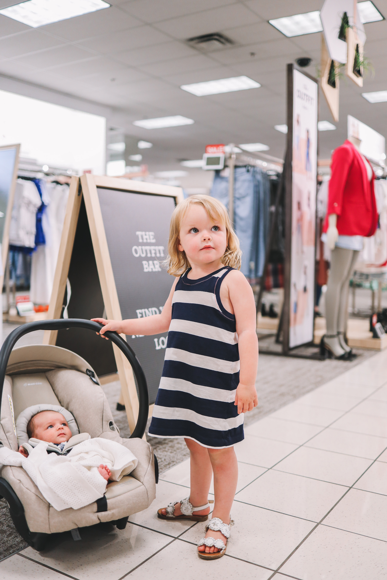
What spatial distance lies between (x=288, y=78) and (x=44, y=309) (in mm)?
4379

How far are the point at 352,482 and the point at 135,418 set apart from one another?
0.95 meters

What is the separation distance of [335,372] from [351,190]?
1.53 m

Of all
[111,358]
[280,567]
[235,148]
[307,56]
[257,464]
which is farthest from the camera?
[307,56]

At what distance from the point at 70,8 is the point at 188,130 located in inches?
225

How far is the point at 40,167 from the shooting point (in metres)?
7.77

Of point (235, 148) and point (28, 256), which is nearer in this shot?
point (235, 148)

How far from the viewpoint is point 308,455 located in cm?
234

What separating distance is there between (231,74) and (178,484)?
6.56m

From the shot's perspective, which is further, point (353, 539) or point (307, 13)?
point (307, 13)

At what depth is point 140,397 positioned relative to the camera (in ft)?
5.85

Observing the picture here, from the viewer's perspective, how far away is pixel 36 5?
16.9 feet

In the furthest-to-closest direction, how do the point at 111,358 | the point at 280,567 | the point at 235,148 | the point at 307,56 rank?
the point at 307,56 > the point at 235,148 > the point at 111,358 > the point at 280,567

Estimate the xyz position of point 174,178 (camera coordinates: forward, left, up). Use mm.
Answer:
(19328, 750, 4335)

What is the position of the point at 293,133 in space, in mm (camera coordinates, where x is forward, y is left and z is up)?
(4246, -855, 1341)

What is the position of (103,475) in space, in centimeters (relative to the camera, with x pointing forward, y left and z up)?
(149, 27, -56)

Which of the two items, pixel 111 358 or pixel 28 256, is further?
pixel 28 256

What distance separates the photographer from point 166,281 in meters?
2.60

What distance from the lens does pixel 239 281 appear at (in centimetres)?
155

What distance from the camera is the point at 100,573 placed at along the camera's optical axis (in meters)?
1.45

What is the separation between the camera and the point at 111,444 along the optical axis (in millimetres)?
1633

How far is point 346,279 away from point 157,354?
2.59 meters

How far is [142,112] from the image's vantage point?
9.29 metres
